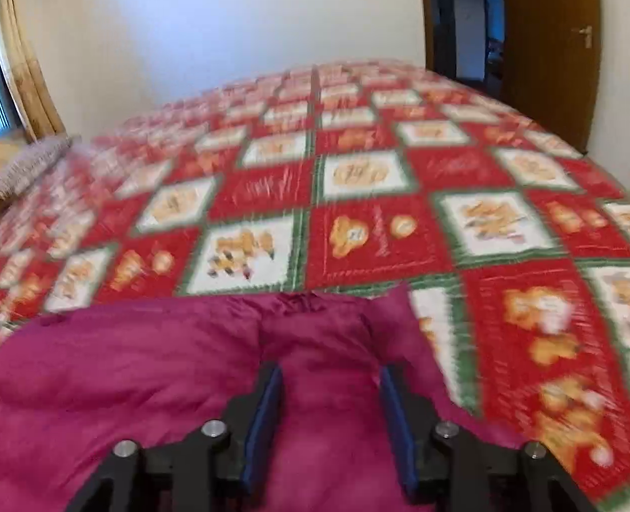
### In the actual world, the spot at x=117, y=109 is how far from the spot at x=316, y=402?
2290 mm

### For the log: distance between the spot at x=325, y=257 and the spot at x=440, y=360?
101 mm

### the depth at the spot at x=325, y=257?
204 mm

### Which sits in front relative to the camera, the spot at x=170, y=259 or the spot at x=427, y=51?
the spot at x=170, y=259

